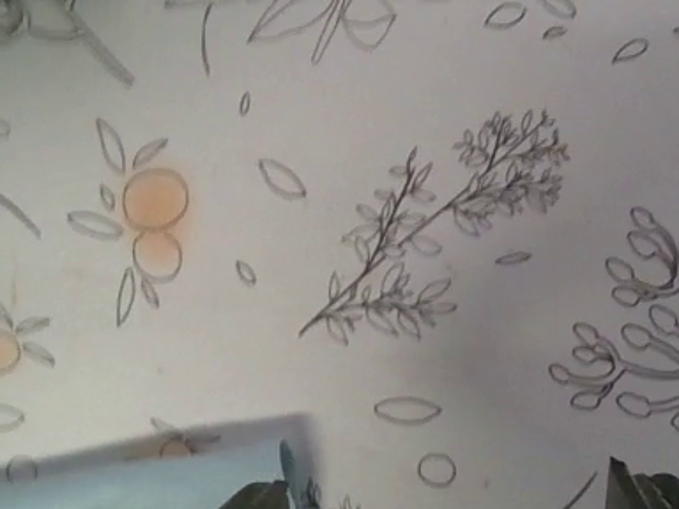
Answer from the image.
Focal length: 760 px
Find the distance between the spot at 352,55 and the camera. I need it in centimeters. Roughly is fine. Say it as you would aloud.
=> thirteen centimetres
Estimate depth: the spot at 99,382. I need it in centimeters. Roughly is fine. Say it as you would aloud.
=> fifteen centimetres
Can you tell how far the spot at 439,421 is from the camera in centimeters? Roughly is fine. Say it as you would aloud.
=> thirteen centimetres
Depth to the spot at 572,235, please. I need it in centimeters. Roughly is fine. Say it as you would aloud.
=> twelve centimetres
